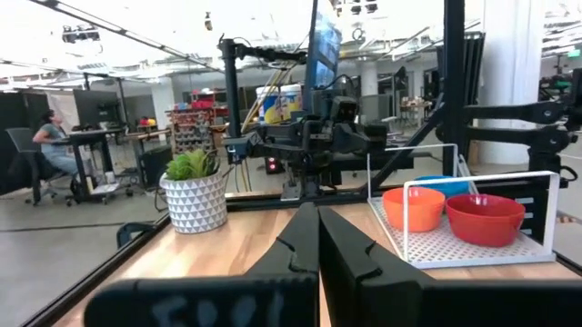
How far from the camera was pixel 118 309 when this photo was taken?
0.119 feet

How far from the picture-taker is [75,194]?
3651 millimetres

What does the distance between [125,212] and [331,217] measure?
3450 millimetres

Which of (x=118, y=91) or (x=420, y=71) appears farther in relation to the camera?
(x=118, y=91)

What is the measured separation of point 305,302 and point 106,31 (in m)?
4.983

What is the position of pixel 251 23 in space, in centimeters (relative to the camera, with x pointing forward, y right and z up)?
(393.7, -56.7, 192.3)

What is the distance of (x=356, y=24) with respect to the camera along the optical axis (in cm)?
373.2

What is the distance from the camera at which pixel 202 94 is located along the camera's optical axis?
4232 millimetres

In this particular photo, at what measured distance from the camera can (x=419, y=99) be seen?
3.756 m

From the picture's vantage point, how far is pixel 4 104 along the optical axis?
3.752 m

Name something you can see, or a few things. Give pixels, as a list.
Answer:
- red bowl [484, 218]
- orange bowl [414, 208]

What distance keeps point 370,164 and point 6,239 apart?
3505 millimetres

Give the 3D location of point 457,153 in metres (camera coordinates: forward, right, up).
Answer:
(0.706, 0.396, 0.030)

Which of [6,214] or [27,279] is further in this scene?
[6,214]

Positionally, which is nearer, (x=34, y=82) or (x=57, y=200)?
(x=57, y=200)

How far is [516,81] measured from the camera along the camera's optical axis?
10.256 ft

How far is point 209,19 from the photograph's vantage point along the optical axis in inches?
153.07

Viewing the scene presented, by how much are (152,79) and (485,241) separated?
4.678m
